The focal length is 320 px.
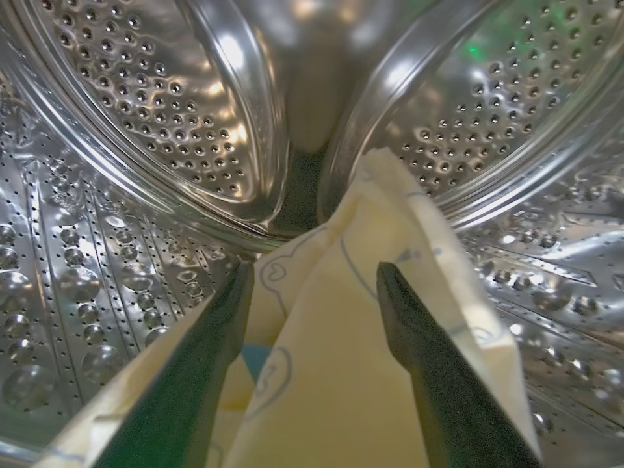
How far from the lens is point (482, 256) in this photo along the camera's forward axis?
26.2cm

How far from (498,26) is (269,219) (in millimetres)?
244

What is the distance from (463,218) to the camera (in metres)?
0.29

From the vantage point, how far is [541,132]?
23.7cm

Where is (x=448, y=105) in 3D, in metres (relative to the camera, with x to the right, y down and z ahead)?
(0.110, -0.103, 0.250)

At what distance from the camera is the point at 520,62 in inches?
8.48

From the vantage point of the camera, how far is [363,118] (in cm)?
26.0

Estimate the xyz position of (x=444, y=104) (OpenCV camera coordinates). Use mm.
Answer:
(107, -104, 250)

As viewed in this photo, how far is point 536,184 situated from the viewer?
0.25 m

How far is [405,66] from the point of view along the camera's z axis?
0.23 metres

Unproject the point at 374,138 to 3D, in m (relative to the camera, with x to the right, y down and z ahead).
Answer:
(0.054, -0.083, 0.271)

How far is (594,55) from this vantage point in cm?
20.7

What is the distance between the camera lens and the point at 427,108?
25.3cm
